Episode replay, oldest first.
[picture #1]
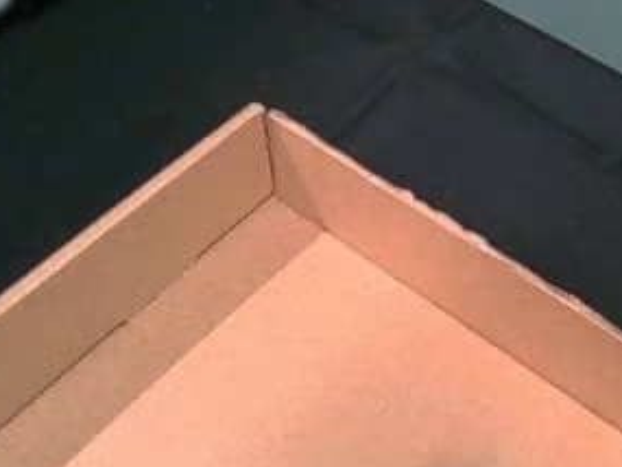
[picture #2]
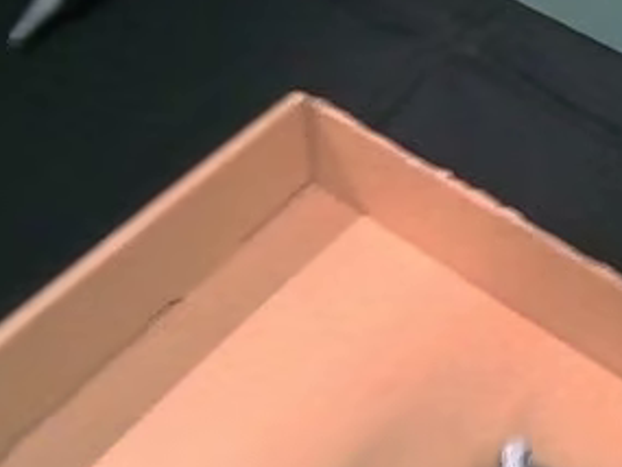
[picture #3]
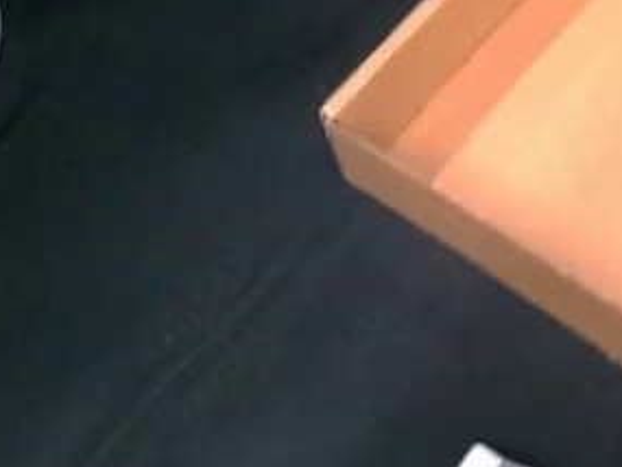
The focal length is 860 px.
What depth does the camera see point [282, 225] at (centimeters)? 30 cm
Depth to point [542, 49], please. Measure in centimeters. 31 cm
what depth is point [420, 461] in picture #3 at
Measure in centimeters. 26 cm
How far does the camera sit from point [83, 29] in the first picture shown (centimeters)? 35 cm
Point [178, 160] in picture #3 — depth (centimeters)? 33 cm
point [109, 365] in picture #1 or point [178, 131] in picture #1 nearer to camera Point [109, 365] in picture #1
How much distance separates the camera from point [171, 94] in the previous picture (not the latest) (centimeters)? 34 cm
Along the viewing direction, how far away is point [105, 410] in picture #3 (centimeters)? 28 cm
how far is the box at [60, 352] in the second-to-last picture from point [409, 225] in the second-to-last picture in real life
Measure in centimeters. 11 cm
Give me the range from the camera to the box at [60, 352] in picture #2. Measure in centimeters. 25 cm
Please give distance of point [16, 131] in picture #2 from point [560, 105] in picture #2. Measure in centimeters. 20 cm
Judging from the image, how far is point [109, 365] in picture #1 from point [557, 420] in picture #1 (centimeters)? 13 cm
